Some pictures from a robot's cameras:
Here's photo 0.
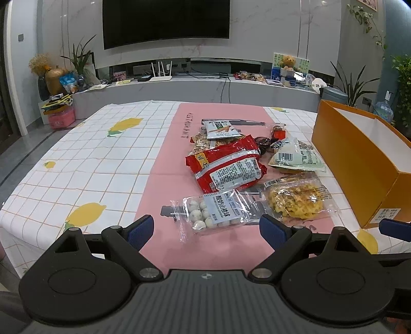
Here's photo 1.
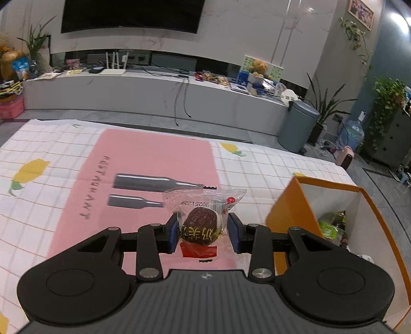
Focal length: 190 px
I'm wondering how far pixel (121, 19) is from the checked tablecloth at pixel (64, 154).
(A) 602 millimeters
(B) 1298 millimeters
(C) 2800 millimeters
B
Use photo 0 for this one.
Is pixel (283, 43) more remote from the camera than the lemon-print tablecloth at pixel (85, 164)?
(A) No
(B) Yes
B
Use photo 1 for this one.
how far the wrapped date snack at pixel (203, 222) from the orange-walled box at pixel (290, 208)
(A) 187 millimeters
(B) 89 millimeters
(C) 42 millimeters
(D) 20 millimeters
A
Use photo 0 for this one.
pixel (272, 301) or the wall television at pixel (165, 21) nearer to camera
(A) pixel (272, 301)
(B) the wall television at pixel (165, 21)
A
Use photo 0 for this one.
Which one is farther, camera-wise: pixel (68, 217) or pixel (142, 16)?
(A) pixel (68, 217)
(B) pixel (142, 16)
B
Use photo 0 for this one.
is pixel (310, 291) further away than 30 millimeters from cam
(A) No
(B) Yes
B
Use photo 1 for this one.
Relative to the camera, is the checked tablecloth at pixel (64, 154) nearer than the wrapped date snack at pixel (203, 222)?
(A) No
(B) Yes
A
